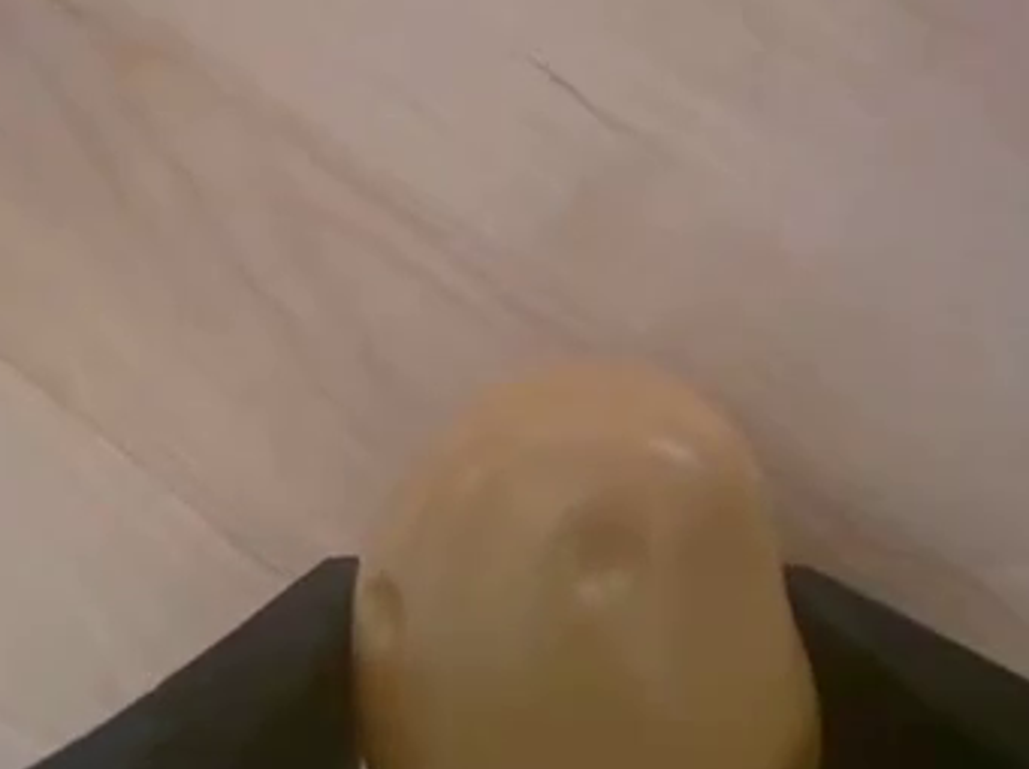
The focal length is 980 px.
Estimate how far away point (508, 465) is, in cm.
8.0
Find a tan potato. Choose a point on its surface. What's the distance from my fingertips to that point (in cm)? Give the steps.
Where the fingertips would meet: pixel (594, 602), depth ≈ 10.9 cm
Tan potato: pixel (583, 686), depth ≈ 7.6 cm
Ahead = object depth − fingertip depth = 7.6 − 10.9 = -3.3 cm
Right of the fingertips ≈ -0.4 cm
Down from the fingertips ≈ 0.1 cm
Distance = √(ahead² + right² + down²) = √((-3.3)² + (-0.4)² + 0.1²) = 3.3 cm
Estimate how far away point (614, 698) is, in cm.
7.6
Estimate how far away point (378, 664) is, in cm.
8.5
